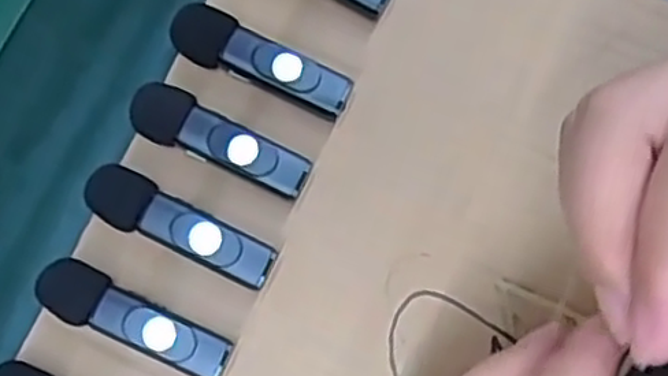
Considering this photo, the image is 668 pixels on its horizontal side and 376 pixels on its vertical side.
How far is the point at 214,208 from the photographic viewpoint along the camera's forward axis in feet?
0.969

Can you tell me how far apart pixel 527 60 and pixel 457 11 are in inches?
1.19

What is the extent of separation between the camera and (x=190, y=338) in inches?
10.73

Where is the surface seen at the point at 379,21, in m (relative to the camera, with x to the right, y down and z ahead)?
(0.016, -0.059, 0.311)

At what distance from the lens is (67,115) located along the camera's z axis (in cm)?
30.5

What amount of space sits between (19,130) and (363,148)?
4.74 inches

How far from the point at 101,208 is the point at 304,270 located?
6.9 centimetres

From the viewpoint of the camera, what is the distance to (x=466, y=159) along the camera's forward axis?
299 mm

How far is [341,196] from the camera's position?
0.295m

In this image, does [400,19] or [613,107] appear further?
[400,19]

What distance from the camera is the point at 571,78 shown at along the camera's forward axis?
1.011 ft

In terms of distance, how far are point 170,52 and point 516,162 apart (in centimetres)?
12.4

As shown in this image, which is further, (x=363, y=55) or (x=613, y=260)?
(x=363, y=55)

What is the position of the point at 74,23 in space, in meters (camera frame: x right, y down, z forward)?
(-0.094, -0.059, 0.316)

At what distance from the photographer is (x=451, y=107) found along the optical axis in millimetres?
304

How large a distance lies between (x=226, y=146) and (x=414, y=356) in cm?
9.2

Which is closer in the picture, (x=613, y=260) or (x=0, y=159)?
(x=613, y=260)

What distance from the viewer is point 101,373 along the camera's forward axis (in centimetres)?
28.2

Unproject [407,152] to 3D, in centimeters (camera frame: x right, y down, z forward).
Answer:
(2.5, -1.2, 30.0)

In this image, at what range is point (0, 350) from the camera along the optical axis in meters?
0.283
